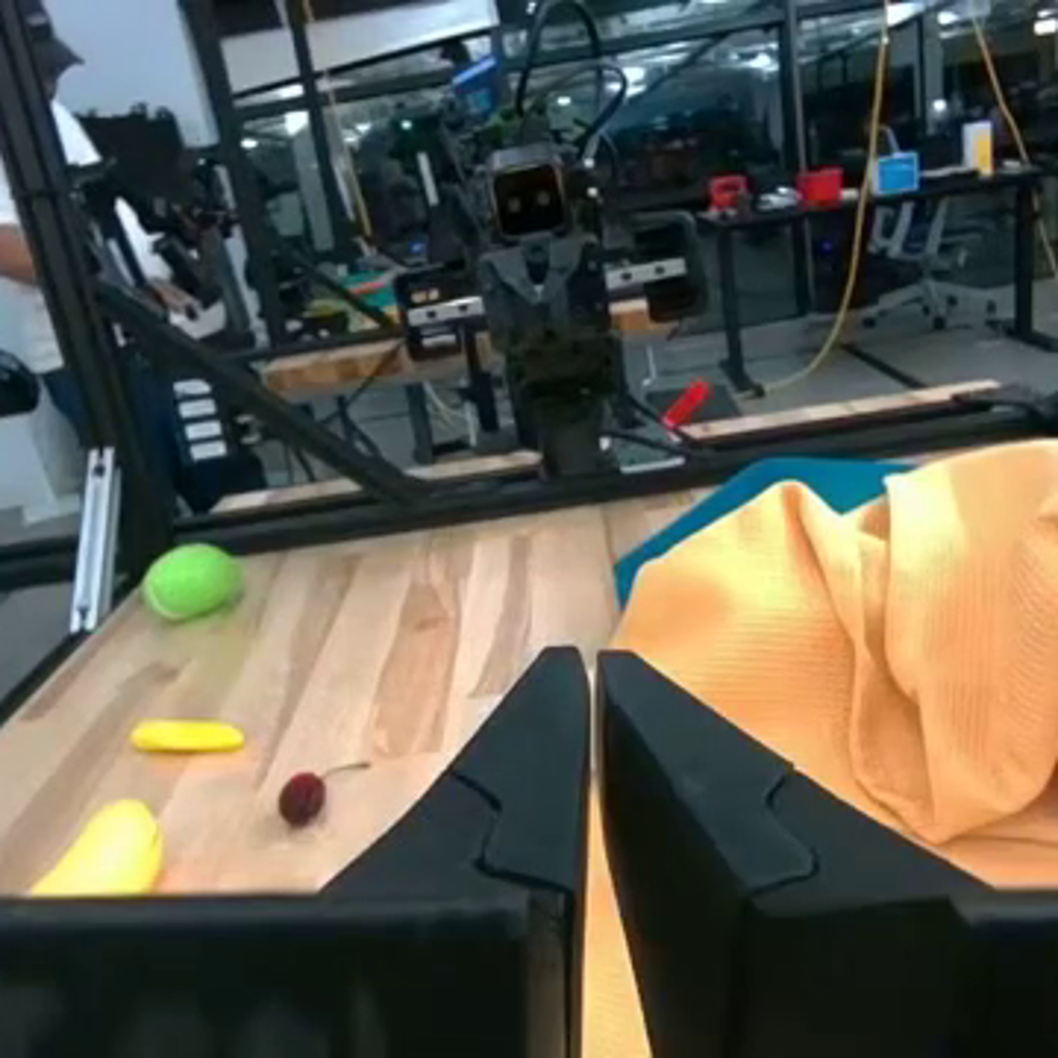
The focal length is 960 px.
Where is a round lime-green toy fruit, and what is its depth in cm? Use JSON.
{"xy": [189, 586], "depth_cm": 65.8}
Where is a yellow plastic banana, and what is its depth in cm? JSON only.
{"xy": [110, 862], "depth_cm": 38.3}
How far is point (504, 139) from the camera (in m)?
0.587
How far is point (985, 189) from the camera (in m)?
3.617
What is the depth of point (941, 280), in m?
4.564
